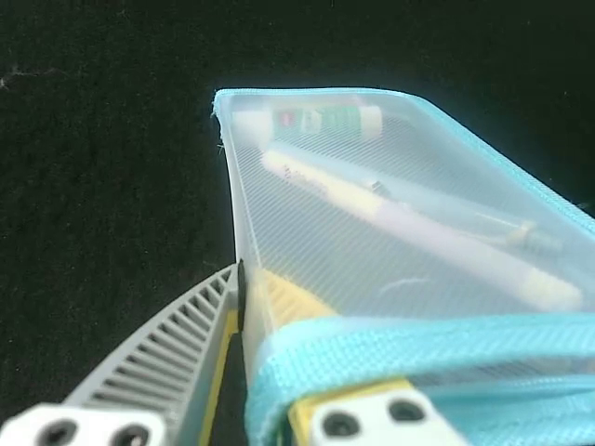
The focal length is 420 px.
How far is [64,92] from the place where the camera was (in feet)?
0.91

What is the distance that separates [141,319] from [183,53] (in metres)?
0.18

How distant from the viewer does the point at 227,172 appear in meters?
0.26

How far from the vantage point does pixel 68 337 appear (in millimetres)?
225

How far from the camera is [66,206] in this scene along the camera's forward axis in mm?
251

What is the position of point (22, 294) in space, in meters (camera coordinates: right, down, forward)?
(-0.145, 0.042, 0.232)

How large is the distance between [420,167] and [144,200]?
0.17 meters

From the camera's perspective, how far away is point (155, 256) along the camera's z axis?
242mm

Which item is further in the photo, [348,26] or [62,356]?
[348,26]

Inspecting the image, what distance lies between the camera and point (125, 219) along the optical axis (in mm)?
249

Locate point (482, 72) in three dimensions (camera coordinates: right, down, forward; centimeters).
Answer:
(13.6, -10.1, 29.5)

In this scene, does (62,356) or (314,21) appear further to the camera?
(314,21)

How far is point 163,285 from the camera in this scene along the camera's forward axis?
23.6 centimetres

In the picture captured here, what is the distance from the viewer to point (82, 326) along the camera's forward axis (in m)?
0.23

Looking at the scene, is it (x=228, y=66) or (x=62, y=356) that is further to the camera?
(x=228, y=66)

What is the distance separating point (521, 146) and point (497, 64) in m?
0.07

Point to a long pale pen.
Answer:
[419, 223]

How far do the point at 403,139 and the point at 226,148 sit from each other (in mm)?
109
